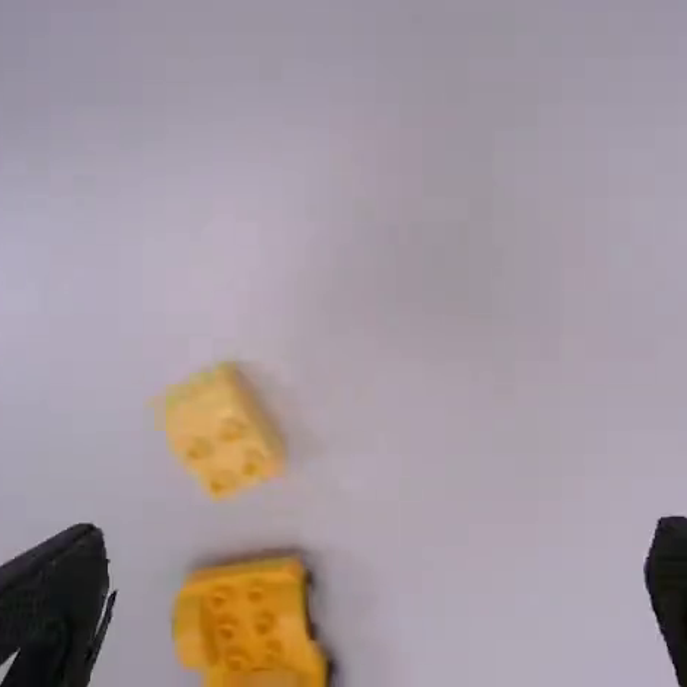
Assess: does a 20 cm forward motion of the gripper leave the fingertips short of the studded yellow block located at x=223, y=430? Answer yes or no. no
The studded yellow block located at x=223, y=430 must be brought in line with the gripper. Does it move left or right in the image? right
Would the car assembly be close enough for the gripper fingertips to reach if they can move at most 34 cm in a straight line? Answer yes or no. yes
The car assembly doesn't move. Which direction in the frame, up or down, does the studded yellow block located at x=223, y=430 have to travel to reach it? down
